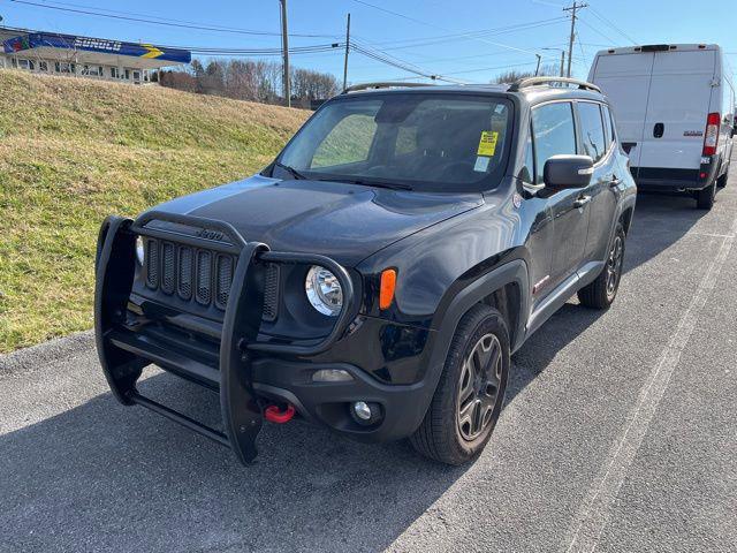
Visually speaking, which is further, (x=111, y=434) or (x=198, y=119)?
(x=198, y=119)

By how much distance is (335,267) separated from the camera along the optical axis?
2176mm

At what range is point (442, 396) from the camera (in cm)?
256

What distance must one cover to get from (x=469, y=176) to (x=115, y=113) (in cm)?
1311

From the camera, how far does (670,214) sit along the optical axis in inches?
406

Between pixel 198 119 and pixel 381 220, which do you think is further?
pixel 198 119

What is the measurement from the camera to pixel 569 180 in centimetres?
326

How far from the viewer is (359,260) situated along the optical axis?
233cm

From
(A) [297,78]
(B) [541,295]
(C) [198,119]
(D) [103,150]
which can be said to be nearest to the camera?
(B) [541,295]

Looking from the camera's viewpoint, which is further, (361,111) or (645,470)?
(361,111)

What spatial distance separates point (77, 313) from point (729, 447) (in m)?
4.58

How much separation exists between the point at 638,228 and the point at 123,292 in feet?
27.1

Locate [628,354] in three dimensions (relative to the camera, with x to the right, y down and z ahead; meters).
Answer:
(1.92, 0.57, 4.32)

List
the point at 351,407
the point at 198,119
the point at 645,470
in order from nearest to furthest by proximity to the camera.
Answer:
1. the point at 351,407
2. the point at 645,470
3. the point at 198,119

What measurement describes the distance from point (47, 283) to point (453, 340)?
4196 millimetres

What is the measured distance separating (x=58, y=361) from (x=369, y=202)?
256 cm

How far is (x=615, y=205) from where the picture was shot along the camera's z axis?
193 inches

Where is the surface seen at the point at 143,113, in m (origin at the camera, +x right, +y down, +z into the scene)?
(-5.69, -4.12, 14.78)

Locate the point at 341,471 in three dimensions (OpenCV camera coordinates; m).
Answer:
(-0.13, 0.97, 2.89)

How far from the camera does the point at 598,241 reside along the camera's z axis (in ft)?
15.1

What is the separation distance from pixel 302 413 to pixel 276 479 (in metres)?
0.66

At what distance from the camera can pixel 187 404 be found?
11.4 feet

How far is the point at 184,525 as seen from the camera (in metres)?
2.50
